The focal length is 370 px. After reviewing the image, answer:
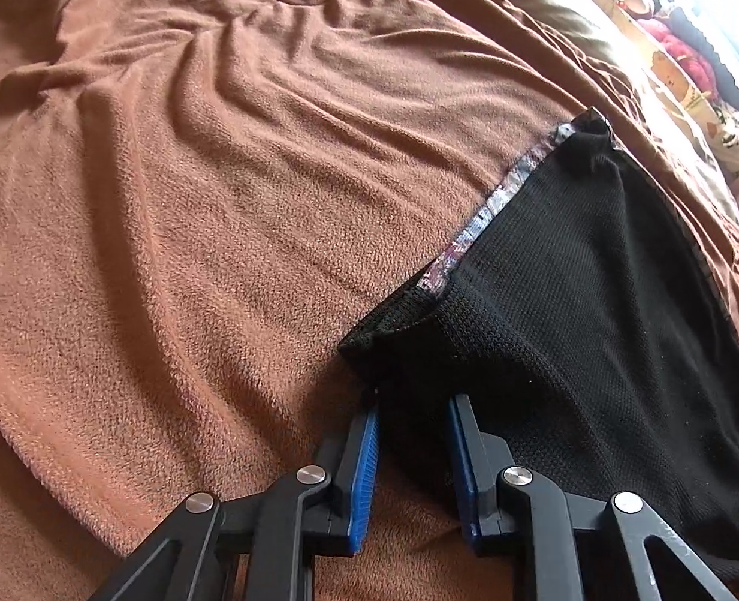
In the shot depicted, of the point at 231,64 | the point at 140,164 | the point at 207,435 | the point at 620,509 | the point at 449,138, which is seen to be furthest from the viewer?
the point at 449,138

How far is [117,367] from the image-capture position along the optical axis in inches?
3.86

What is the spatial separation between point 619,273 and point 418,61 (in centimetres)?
22.5

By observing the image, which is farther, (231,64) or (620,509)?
(231,64)

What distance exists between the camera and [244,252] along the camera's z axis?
135mm

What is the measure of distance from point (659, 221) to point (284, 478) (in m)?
0.357

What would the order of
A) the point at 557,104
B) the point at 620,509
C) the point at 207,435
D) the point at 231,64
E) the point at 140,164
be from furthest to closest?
the point at 557,104
the point at 231,64
the point at 140,164
the point at 207,435
the point at 620,509

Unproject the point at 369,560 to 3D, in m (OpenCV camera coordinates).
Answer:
(-0.002, 0.085, 0.099)

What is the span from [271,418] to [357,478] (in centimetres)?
4.3

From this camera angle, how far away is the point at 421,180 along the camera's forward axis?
0.191 meters

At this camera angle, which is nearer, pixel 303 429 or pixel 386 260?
pixel 303 429

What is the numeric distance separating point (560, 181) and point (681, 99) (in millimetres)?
1358

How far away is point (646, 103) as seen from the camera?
22.41 inches

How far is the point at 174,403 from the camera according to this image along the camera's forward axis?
0.098 metres

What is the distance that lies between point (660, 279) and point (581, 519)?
28.1 cm

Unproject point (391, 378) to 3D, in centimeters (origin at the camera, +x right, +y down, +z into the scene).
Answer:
(0.7, 2.6, 12.0)

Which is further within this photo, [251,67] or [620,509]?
[251,67]

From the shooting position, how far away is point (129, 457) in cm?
8.6

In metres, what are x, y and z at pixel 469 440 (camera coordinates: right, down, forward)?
(0.026, 0.037, 0.089)

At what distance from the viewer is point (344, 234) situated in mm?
155

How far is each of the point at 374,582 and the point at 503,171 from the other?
0.242m

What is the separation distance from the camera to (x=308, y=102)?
0.607ft

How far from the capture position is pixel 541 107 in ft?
0.896
